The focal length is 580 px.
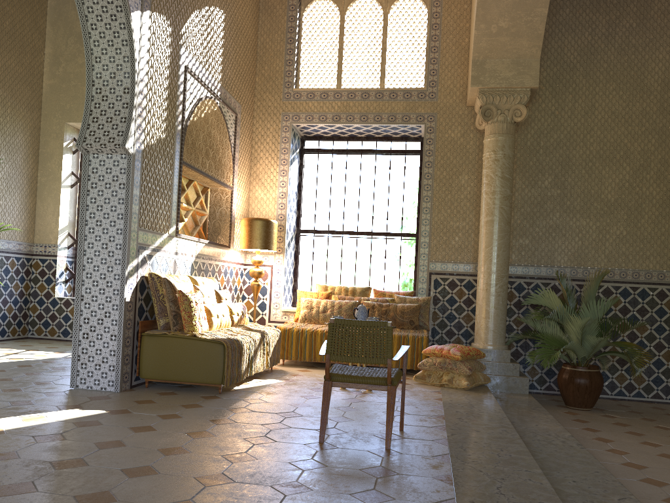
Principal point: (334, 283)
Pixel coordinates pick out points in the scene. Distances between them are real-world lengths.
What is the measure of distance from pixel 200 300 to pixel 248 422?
8.58ft

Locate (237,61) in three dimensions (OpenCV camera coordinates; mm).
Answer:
(-1915, -4343, 11344)

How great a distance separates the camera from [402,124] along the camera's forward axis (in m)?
12.0

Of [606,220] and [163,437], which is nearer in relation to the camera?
[163,437]

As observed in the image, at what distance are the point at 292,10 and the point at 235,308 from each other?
6867 mm

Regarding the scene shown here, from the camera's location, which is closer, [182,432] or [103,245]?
[182,432]

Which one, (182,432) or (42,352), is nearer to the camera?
(182,432)

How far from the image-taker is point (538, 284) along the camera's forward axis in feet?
37.8

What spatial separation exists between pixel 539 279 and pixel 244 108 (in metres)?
6.89

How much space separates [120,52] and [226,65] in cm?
348

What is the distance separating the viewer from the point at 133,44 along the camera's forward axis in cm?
743

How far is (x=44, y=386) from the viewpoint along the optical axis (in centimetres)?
768

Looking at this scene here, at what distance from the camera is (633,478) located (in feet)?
20.4

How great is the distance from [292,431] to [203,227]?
5.87 meters

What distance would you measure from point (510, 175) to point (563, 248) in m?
1.90

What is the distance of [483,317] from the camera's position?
10.8 metres

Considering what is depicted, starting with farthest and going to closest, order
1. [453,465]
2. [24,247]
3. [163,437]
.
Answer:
1. [24,247]
2. [163,437]
3. [453,465]

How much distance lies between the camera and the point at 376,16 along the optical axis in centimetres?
1243

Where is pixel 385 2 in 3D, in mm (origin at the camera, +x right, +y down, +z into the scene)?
(1080, -5991, 12338)

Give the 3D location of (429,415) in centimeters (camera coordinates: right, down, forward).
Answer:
(116, 162, 711)

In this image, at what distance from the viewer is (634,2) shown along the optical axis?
11.3m

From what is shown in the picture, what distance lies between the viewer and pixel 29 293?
13236 millimetres

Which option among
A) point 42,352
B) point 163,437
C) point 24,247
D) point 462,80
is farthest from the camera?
point 24,247
